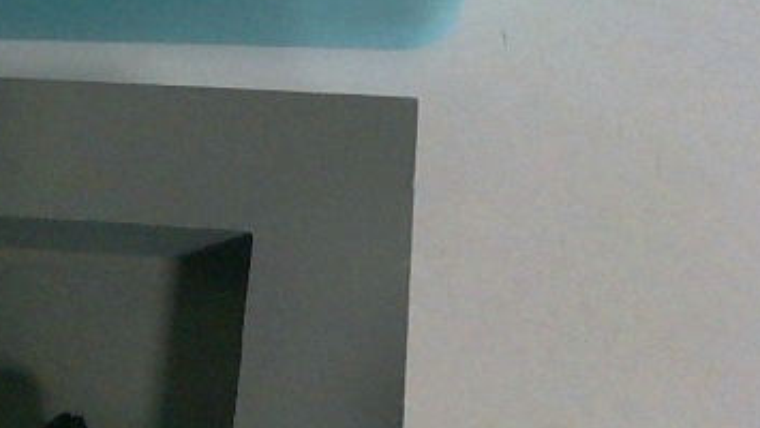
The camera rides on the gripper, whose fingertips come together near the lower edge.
Query: State the up/down offset of the square-recess gray cube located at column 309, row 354 from the gripper's pointing line in the end effector's frame.
Result: up 3 mm
Query: Sideways adjustment for the square-recess gray cube?
Result: left 10 mm
Query: how far is the square-recess gray cube in front of gripper along the direction its pointing
Result: approximately 9 mm
